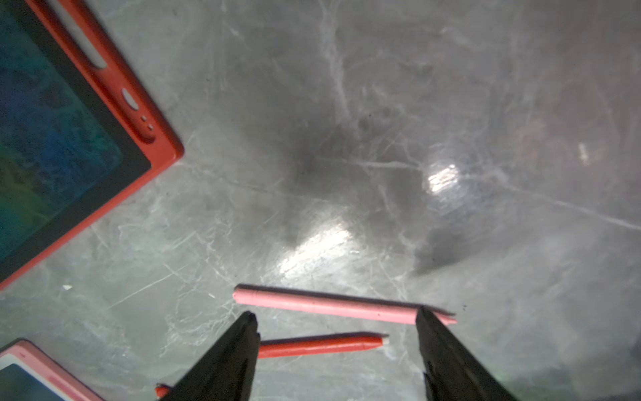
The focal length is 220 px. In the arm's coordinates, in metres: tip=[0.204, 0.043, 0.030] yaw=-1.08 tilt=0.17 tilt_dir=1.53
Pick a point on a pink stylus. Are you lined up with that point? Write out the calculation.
Pink stylus: at (317, 304)
Spot straight below the gripper: (332, 281)
Offset right in the picture ~ -0.008 m
Offset up in the picture ~ -0.014 m
Picture right, in the arm's axes = (cos(yaw), sin(yaw)) = (cos(-1.08), sin(-1.08)) = (0.471, -0.882)
Picture up, in the arm's axes = (-sin(yaw), cos(yaw)) = (0.882, 0.471)
Move = offset right * picture right + offset up * picture up = -0.008 * (0.471, -0.882) + (-0.014) * (0.882, 0.471) = (-0.016, 0.000) m
Goal = tip + move = (0.204, 0.043) + (-0.016, 0.000) = (0.188, 0.043) m
Length of the move = sqrt((-0.016)**2 + 0.000**2) = 0.016 m
Lined up (within 0.02 m)? 0.016 < 0.02, so yes
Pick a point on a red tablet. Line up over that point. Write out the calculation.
Red tablet: at (85, 144)
Spot straight below the gripper: (332, 281)
Offset right in the picture ~ -0.115 m
Offset up in the picture ~ 0.065 m
Picture right, in the arm's axes = (cos(yaw), sin(yaw)) = (cos(-1.08), sin(-1.08)) = (0.471, -0.882)
Picture up, in the arm's axes = (-sin(yaw), cos(yaw)) = (0.882, 0.471)
Move = offset right * picture right + offset up * picture up = -0.115 * (0.471, -0.882) + 0.065 * (0.882, 0.471) = (0.003, 0.132) m
Goal = tip + move = (0.204, 0.043) + (0.003, 0.132) = (0.207, 0.175) m
Length of the move = sqrt(0.003**2 + 0.132**2) = 0.132 m
Lined up already (within 0.02 m)? 0.132 >= 0.02, so no
